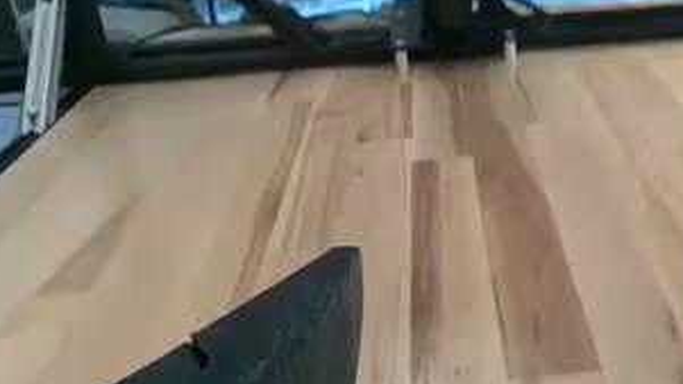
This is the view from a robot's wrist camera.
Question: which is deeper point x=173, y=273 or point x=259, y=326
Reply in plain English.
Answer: Of point x=173, y=273 and point x=259, y=326, the more remote from the camera is point x=173, y=273.

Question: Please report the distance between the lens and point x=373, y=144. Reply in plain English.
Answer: In camera coordinates, point x=373, y=144 has a depth of 57.2 cm.

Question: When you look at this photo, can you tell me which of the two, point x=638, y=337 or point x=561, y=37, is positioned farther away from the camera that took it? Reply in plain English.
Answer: Checking point x=638, y=337 against point x=561, y=37, the farther from the camera turns out to be point x=561, y=37.

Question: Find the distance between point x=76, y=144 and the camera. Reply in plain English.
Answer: From the lens, point x=76, y=144 is about 64.8 cm away.

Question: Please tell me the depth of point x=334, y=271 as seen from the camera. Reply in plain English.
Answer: The camera sees point x=334, y=271 at a depth of 9.8 cm.

